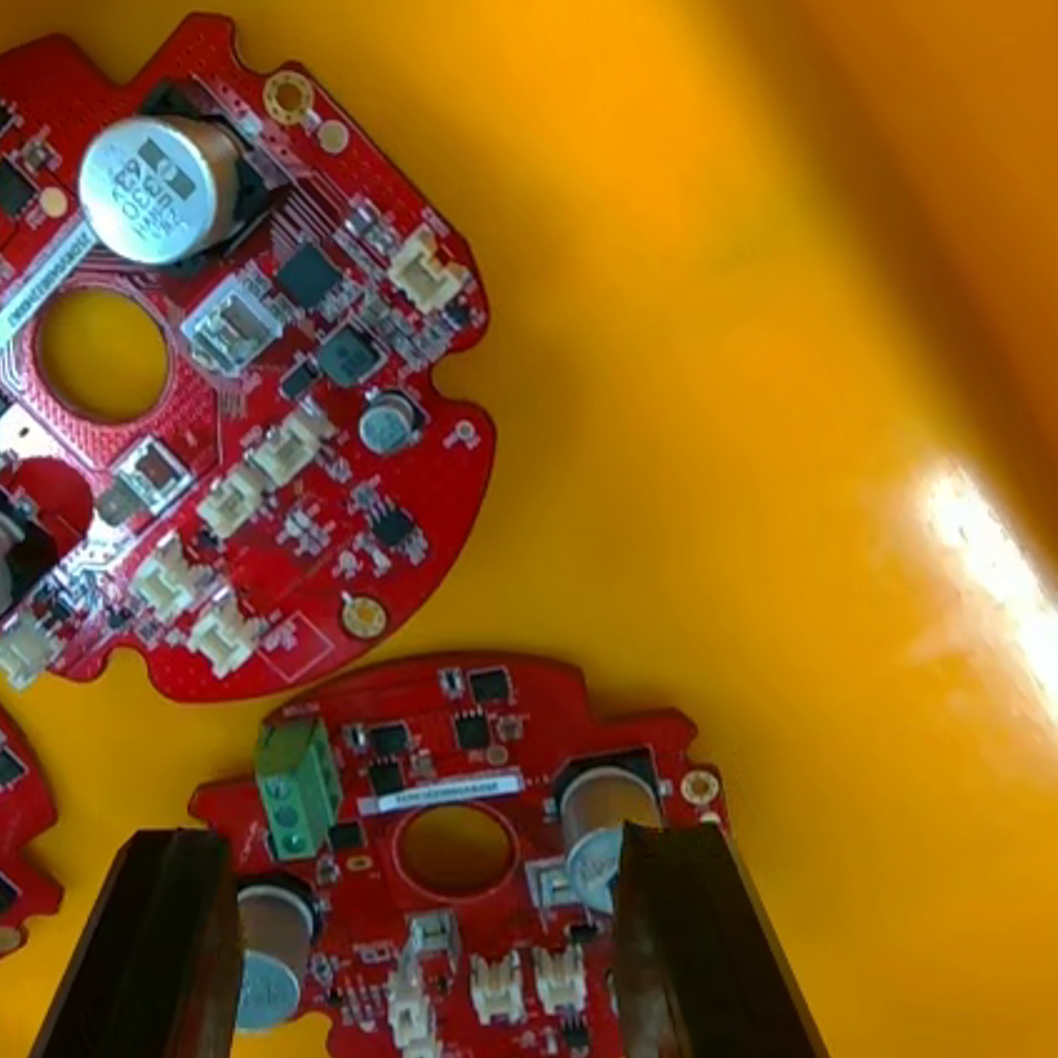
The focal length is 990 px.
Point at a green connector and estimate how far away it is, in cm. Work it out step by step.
Position in the image: (296, 776)
Edge pixels: (285, 723), (313, 855)
Apparent span = √((313 - 285)² + (855 - 723)²) = 135 px
Actual span ≈ 2.0 cm
Depth = focal length · actual span / apparent span = 990 · 2.0 / 135 = 14.7 cm
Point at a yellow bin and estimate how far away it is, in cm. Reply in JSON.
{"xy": [731, 43], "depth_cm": 11.9}
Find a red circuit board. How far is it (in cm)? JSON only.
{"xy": [368, 904], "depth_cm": 17.0}
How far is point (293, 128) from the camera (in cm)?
11.7
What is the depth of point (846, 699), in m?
0.16
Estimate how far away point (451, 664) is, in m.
0.16
